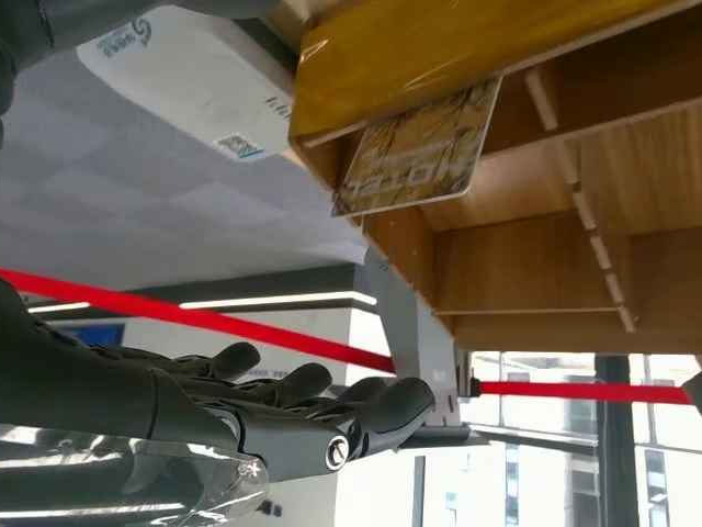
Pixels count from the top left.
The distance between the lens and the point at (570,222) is 25 centimeters.
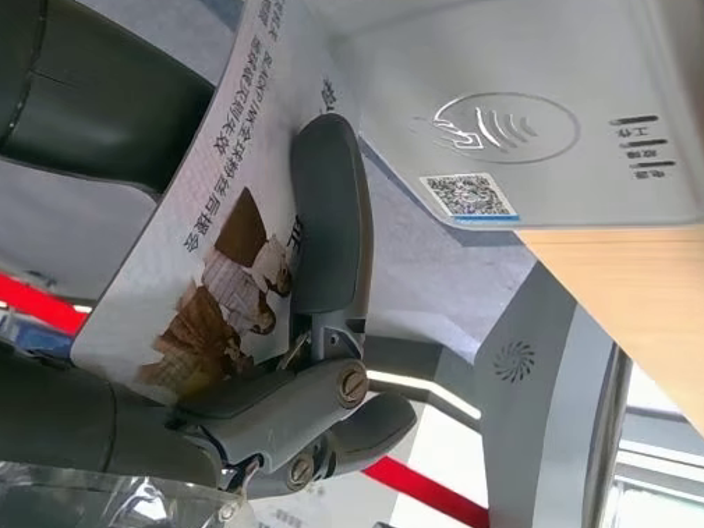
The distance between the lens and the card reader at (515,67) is 12 centimeters.
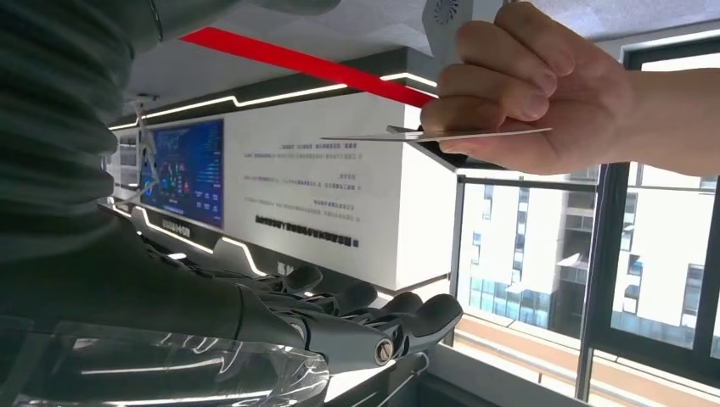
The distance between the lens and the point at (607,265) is 297 centimeters.
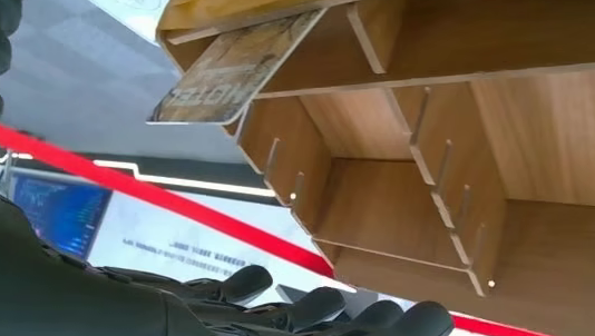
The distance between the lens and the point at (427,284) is 24 centimeters.
